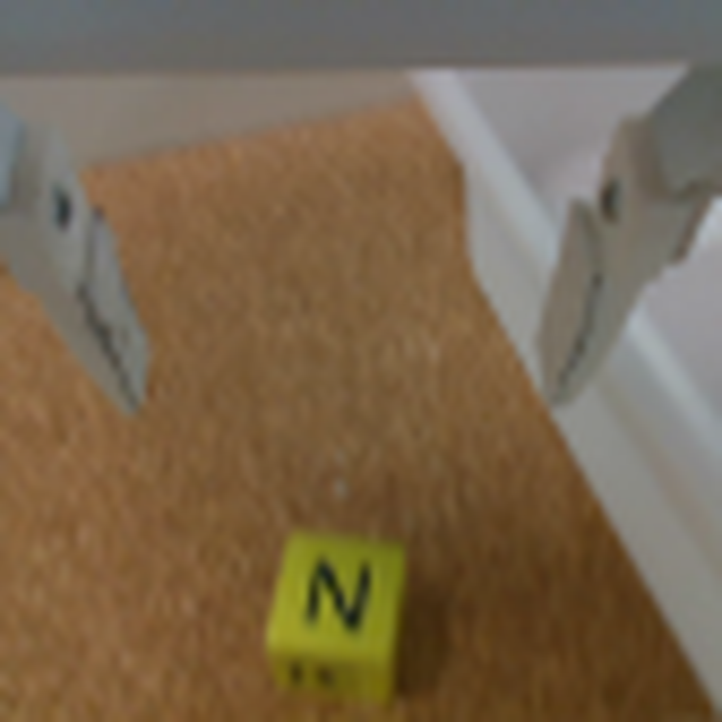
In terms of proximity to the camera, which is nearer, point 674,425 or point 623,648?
point 674,425

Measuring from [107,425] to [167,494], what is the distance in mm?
40

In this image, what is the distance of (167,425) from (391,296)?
0.341 ft

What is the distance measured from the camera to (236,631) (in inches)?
10.97

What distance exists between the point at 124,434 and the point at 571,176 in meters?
0.226

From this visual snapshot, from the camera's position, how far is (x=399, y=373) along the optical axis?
34.3 centimetres

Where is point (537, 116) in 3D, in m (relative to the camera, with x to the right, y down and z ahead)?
(0.074, -0.109, 0.402)

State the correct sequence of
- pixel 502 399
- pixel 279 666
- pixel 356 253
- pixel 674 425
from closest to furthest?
pixel 674 425 → pixel 279 666 → pixel 502 399 → pixel 356 253

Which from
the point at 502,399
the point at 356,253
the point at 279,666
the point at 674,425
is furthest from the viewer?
the point at 356,253

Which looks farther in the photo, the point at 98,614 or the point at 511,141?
the point at 511,141

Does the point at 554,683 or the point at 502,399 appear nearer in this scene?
the point at 554,683

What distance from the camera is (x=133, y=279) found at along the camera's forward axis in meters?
0.381

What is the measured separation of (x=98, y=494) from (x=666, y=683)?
19.2 cm

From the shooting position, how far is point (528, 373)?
1.115 ft

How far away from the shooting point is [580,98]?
0.402 m

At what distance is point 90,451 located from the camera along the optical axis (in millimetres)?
325

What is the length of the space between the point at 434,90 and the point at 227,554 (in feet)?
0.549

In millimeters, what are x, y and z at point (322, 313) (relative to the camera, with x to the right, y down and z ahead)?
(-19, -20, 364)

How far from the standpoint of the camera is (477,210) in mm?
338

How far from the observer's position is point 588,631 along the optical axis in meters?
0.275

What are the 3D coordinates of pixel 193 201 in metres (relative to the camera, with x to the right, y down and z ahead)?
(-0.080, -0.073, 0.411)

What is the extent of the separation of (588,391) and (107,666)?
0.168 metres

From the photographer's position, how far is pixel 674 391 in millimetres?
210
